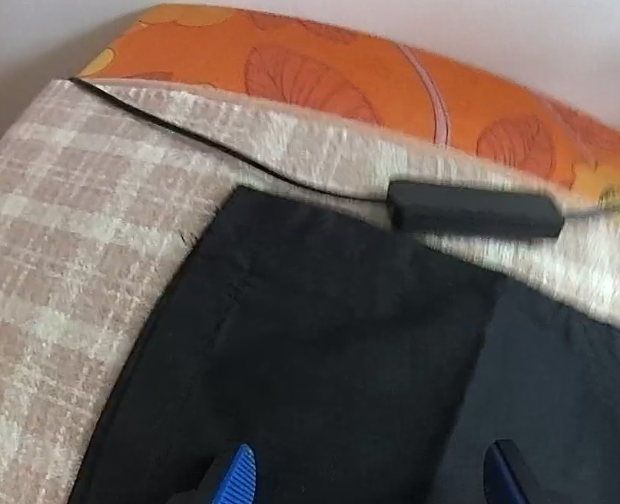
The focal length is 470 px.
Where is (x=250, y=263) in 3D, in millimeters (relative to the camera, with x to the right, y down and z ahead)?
(-21, 4, 167)

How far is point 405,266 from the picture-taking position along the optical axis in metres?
0.17

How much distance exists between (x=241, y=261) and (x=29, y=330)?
82 millimetres

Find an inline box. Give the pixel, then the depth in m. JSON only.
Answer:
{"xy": [472, 208], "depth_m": 0.171}

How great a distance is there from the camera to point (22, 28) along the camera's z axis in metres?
0.32

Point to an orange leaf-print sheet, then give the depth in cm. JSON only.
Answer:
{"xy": [379, 77], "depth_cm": 24.3}

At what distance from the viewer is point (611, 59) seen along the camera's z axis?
22.5 centimetres

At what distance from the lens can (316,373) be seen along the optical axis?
147 millimetres

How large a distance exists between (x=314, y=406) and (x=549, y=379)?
0.08 m

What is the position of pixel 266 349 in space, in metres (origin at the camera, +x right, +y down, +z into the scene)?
(-0.014, 0.031, 0.151)

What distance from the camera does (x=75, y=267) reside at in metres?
0.16

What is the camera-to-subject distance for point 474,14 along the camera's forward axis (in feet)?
0.79

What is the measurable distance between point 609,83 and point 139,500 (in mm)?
313

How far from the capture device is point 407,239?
0.580 feet

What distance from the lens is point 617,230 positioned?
196 millimetres

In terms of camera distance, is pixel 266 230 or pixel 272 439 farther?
pixel 266 230

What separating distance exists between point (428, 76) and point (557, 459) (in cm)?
20.4

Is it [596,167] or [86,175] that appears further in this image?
[596,167]

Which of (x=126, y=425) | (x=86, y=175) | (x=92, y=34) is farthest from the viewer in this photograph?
(x=92, y=34)
